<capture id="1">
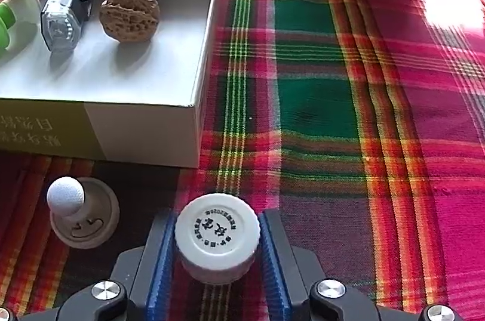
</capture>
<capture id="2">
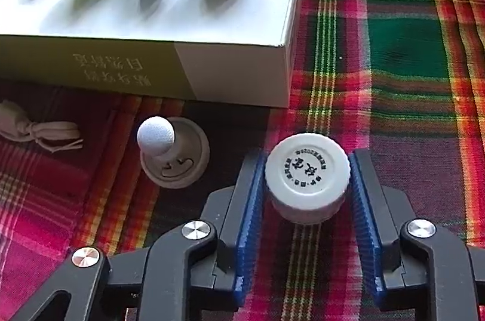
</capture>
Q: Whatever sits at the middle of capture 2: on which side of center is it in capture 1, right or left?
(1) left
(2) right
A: 1
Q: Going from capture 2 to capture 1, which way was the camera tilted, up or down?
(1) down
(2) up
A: 2
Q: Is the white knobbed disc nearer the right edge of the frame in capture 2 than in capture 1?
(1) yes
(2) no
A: 1
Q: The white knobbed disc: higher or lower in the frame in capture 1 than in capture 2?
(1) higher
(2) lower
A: 2
